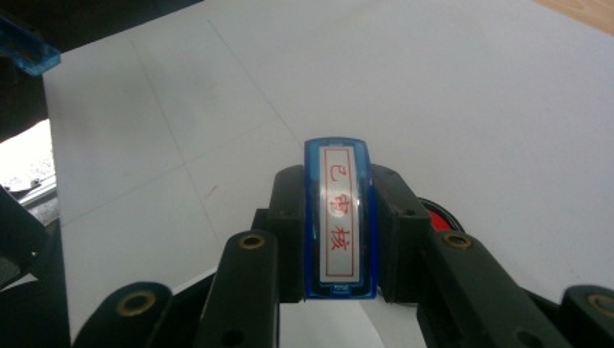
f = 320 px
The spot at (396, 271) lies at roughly 0.076 m from the camera.
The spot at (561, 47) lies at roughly 0.290 m from the camera.
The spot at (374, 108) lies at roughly 0.277 m from the camera.
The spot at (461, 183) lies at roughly 0.227 m from the camera.
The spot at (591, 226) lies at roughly 0.199 m from the camera.
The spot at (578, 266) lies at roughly 0.187 m from the camera.
